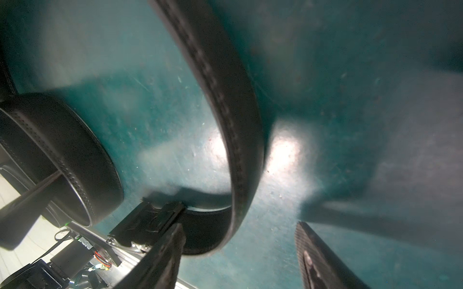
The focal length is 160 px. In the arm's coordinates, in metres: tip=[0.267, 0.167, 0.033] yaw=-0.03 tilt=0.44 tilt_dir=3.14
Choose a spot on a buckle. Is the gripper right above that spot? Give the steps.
Buckle: pixel (150, 223)
Spot straight below the gripper: (235, 234)
Error right in the image ≈ -0.088 m
Error up in the image ≈ -0.043 m, after correcting for the viewing angle (in raw pixels, the point is above the landing spot)
Image right, in the arm's axes = (cos(yaw), sin(yaw)) = (cos(-0.03), sin(-0.03)) = (1.000, -0.030)
Image up, in the arm's axes = (-sin(yaw), cos(yaw)) = (0.030, 1.000)
Move = error right * image right + error up * image up = -0.088 * (1.000, -0.030) + (-0.043) * (0.030, 1.000) = (-0.089, -0.040) m
New position = tip + move = (0.267, 0.167) + (-0.089, -0.040) = (0.178, 0.127) m
Length of the move = sqrt((-0.089)^2 + (-0.040)^2) = 0.098 m
Lined up (within 0.02 m)? 0.098 >= 0.02, so no
